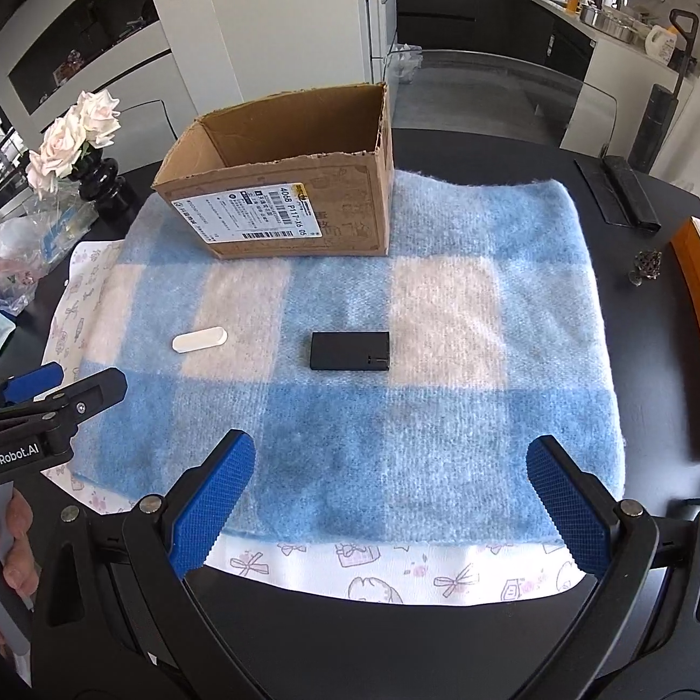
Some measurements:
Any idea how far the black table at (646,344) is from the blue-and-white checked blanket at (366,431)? Approximately 32.1 cm
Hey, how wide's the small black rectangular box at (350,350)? Approximately 3.3 cm
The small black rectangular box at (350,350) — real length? Approximately 6.8 cm
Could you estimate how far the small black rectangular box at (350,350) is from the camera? Approximately 27.5 cm
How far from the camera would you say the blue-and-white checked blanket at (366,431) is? Approximately 25.7 cm
